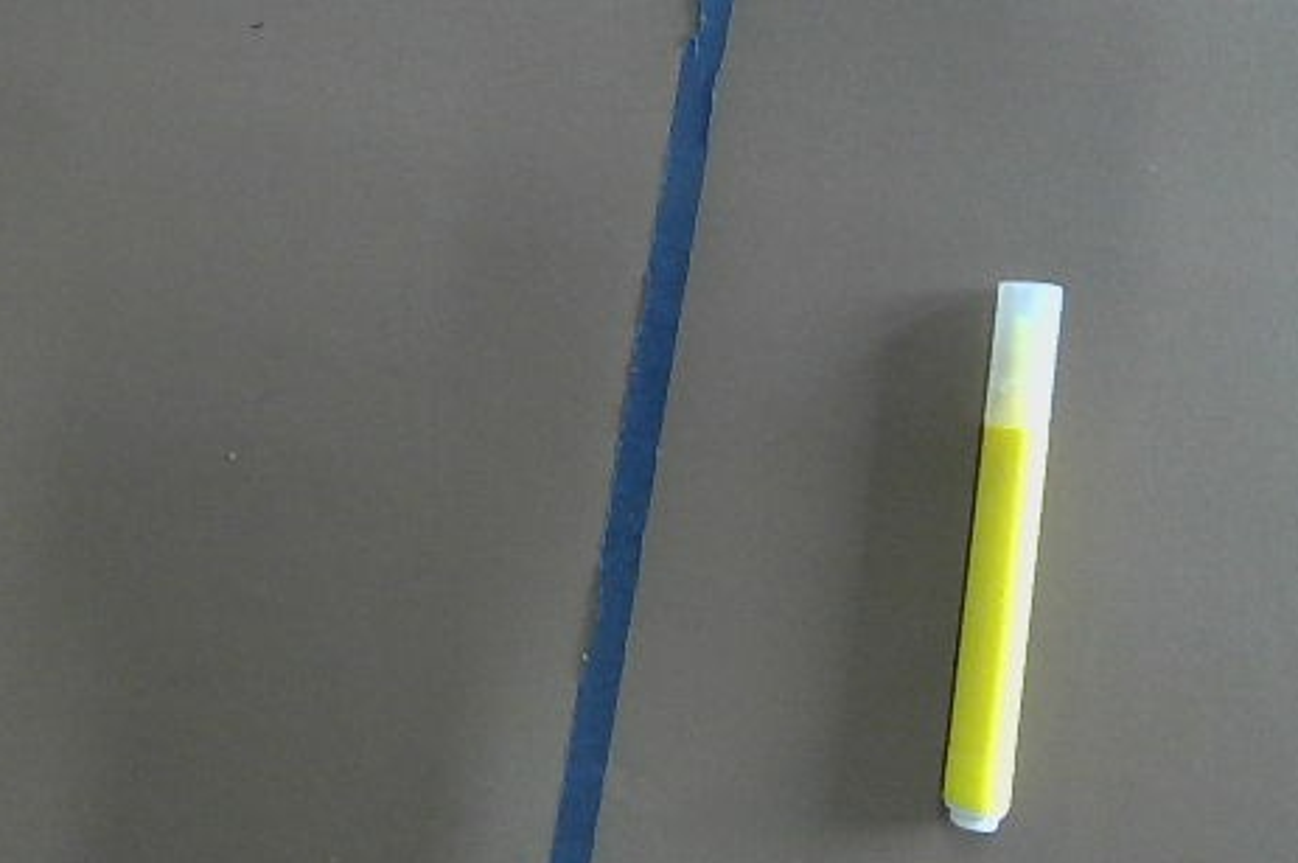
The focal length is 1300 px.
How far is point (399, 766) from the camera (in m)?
0.320
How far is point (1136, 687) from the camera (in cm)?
32.7
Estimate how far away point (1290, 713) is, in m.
0.328
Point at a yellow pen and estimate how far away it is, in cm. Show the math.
Location: (1030, 306)
Edge pixels: (973, 830), (1029, 284)
Size in pixels = √((1029 - 973)² + (830 - 284)²) = 549 px
Physical size ≈ 13.4 cm
Distance = focal length × physical size / size in pixels = 1300 × 13.4 / 549 = 31.7 cm
